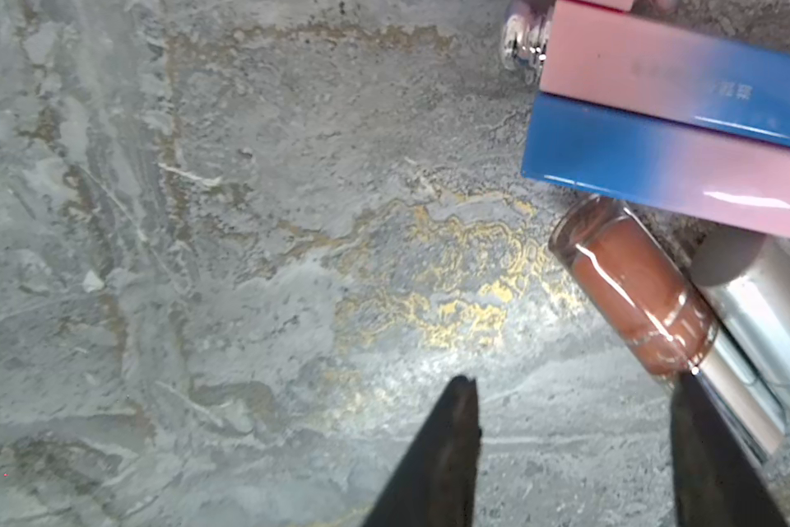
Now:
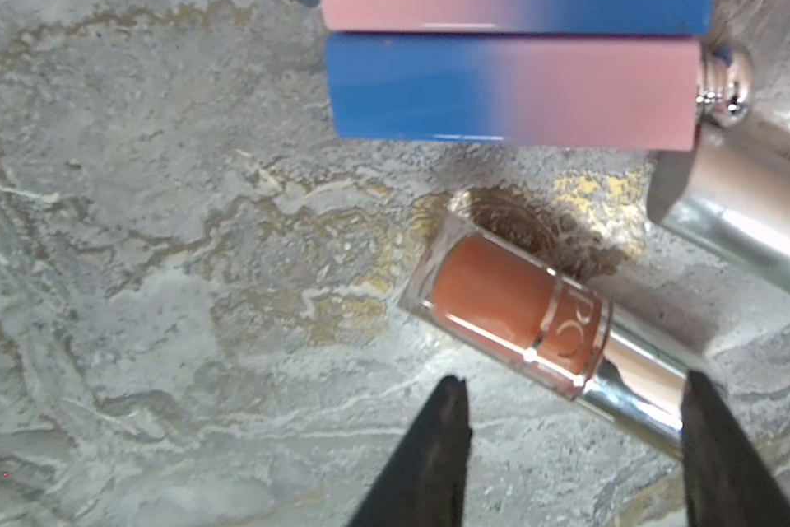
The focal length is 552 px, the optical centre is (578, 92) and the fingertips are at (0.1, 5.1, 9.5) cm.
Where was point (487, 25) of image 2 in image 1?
[670, 114]
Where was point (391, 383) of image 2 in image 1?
[493, 391]
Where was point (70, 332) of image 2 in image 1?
[187, 314]
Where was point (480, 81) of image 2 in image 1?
[652, 155]
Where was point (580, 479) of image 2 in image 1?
[649, 501]
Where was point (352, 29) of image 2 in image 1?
[562, 94]
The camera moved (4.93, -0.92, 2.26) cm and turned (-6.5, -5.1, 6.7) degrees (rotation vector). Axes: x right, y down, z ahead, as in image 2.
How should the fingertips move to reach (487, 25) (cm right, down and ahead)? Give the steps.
In image 1: (670, 114)
Lens distortion: small
Without the rotation = (670, 114) rotated by (6.5, 5.1, -6.7) degrees = (720, 37)
Disparity in x = 720 − 487 = 233 px
Pixels from centre = 720 − 578 = 142 px
Depth = (focal length × move right − pixels from centre × move ahead) / disparity = (552 × 4.93 − 142 × 2.26) / 233 = (2721.36 − 320.92) / 233 = 2400.44 / 233 = 10.3 cm
Right of the camera = (x − centre x) × depth / focal length = (487 − 578) × 10.3 / 552 = -1.7 cm
Down from the camera = (y − centre y) × depth / focal length = (25 − 92) × 10.3 / 552 = -1.3 cm
Offset = (right, down, depth) − fingertips = (-1.7, -1.3, 10.3) − (0.1, 5.1, 9.5) = (-1.8, -6.4, 0.8) cm
Would closing now pinch that exact spot? no
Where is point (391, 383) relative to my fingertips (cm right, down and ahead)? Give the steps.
In image 1: (493, 391)
Lens distortion: small
Without the rotation = (493, 391) rotated by (6.5, 5.1, -6.7) degrees = (576, 317)
Disparity in x = 576 − 391 = 185 px
Pixels from centre = 576 − 578 = -2 px
Depth = (focal length × move right − pixels from centre × move ahead) / disparity = (552 × 4.93 − (-2) × 2.26) / 185 = (2721.36 − (-4.52)) / 185 = 2725.88 / 185 = 14.7 cm
Right of the camera ≈ -5.0 cm
Down from the camera ≈ 7.2 cm
Offset = (right, down, depth) − fingertips = (-5.0, 7.2, 14.7) − (0.1, 5.1, 9.5) = (-5.1, 2.1, 5.2) cm
Would closing now pinch that exact spot? no
